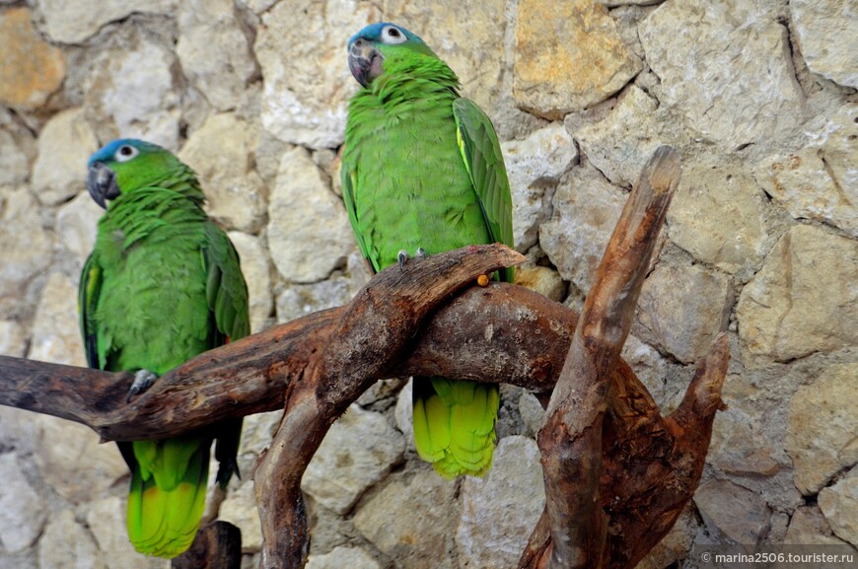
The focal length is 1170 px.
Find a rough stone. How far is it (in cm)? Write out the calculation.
Pixel: (306, 222)
Edge pixels: (294, 148), (316, 280)
Size in the image = sqrt((316 - 294)^2 + (280 - 148)^2) = 134 px
Physical size ≈ 13.1 cm
Depth = focal length * physical size / size in the image = 1170 * 13.1 / 134 = 114.4 cm
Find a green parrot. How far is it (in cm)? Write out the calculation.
Pixel: (425, 208)
Edge pixels: (397, 27), (468, 472)
Size in the image = sqrt((468 - 397)^2 + (472 - 27)^2) = 451 px
Physical size ≈ 35.2 cm
Depth = focal length * physical size / size in the image = 1170 * 35.2 / 451 = 91.3 cm
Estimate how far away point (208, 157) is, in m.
1.190
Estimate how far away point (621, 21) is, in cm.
98.6
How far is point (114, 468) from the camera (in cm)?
117.6
